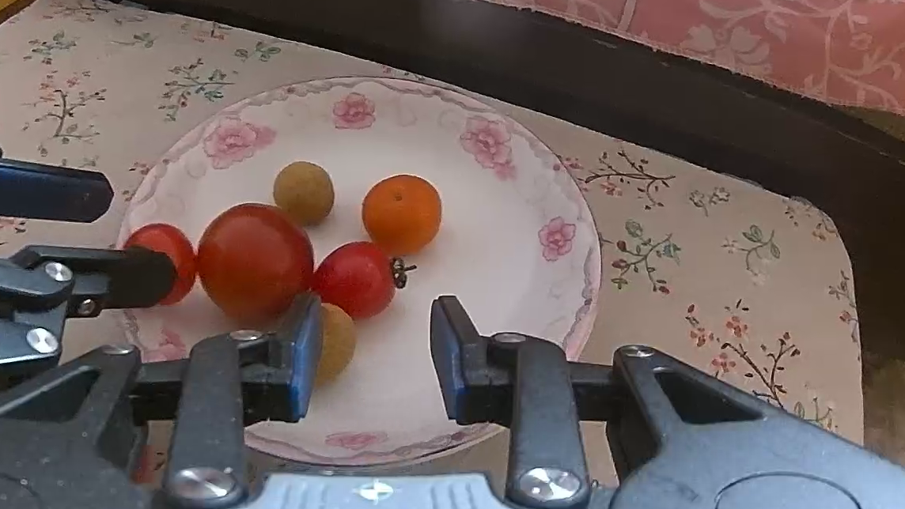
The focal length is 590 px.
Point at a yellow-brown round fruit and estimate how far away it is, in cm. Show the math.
Position in the image: (301, 188)
Edges: (282, 169), (327, 215)
Apparent size = √((327 − 282)² + (215 − 169)²) = 64 px
True size ≈ 2.7 cm
Depth = focal length × true size ÷ apparent size = 590 × 2.7 ÷ 64 = 24.9 cm
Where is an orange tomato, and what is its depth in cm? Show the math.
Position in the image: (402, 206)
Edges: (369, 235), (437, 192)
Apparent size = √((437 − 369)² + (235 − 192)²) = 80 px
True size ≈ 3.2 cm
Depth = focal length × true size ÷ apparent size = 590 × 3.2 ÷ 80 = 23.6 cm
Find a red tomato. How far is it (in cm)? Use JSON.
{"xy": [252, 256], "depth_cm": 19.8}
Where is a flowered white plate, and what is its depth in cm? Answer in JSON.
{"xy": [516, 245], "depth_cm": 23.8}
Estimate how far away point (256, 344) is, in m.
0.105
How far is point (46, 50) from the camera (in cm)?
36.6
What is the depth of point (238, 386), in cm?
8.1
